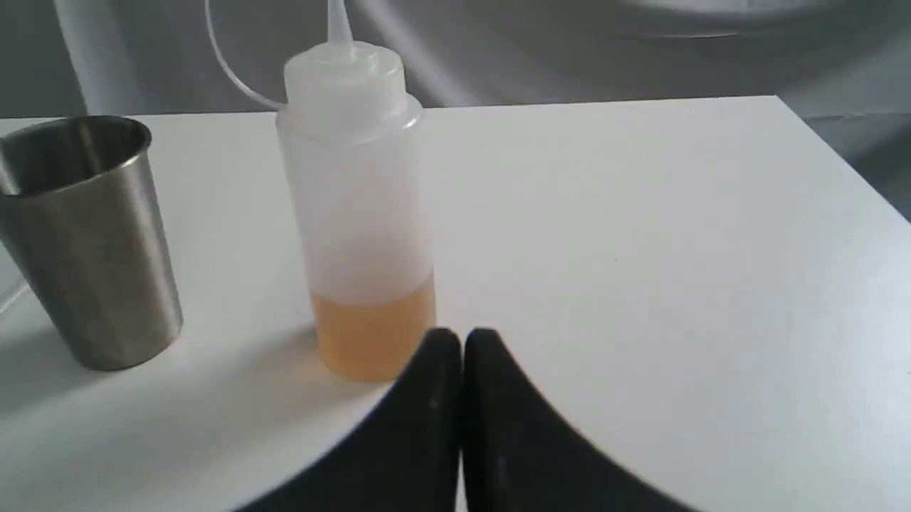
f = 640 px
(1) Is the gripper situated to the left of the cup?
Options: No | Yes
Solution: No
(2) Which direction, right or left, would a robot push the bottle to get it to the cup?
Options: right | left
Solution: left
